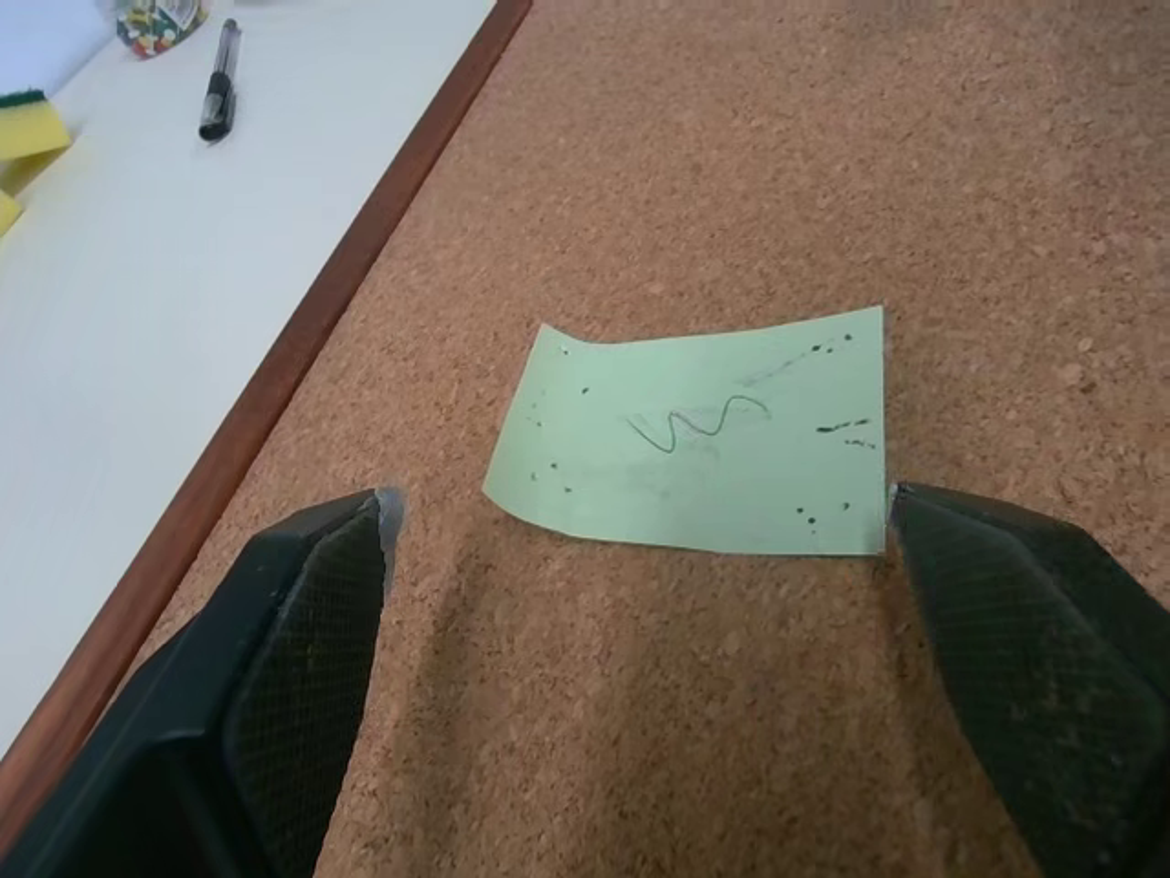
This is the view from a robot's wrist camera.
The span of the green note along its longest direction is 0.08 m.
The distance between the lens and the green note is 0.14 m.
